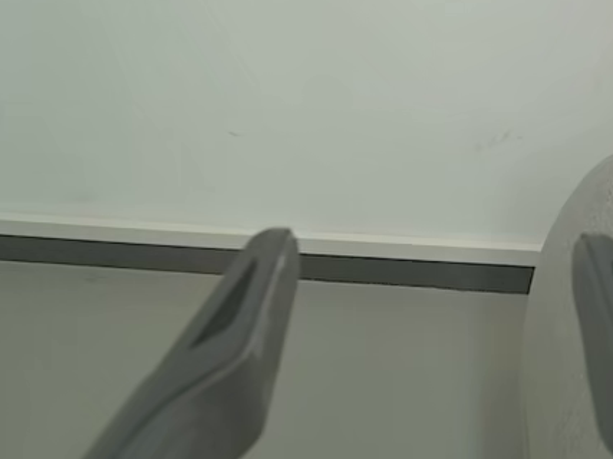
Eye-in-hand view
Query: Q: distance between point (612, 108) and point (484, 393), in centimeters? Round it. Digits only.
Result: 33
Query: At what distance from the camera does point (151, 419) appear, in centimeters? Round it. Digits only.
Result: 8
Query: What's the z-distance of point (359, 112) from the camera, in centimeters? Round it. Digits only.
Result: 76
Query: How far is point (435, 39) from where the picture was taken, in centimeters? Round it. Digits only.
Result: 69
Query: Say the depth of point (17, 96). In centimeters, please. Round it. Digits only.
Result: 83
Query: Can you tell how far point (612, 108) is from the camera, in centimeters? Round it. Digits only.
Result: 69
Query: distance from camera to point (514, 413), in centimeters? Round it. Digits only.
Result: 69
